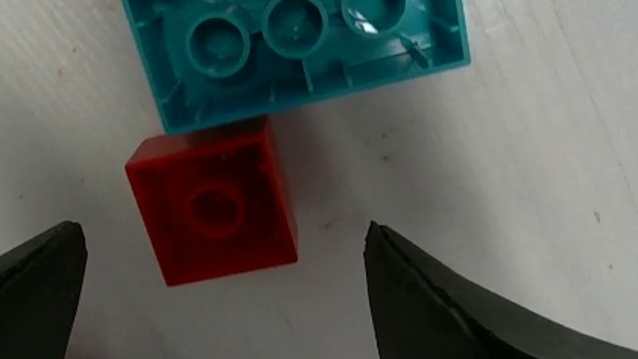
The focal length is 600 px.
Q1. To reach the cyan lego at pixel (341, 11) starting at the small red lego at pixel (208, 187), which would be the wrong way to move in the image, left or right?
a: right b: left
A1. b

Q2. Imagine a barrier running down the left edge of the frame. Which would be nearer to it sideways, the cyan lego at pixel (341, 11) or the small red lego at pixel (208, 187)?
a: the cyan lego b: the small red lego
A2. b

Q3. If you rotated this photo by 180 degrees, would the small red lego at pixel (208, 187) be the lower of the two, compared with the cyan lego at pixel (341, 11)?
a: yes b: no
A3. b

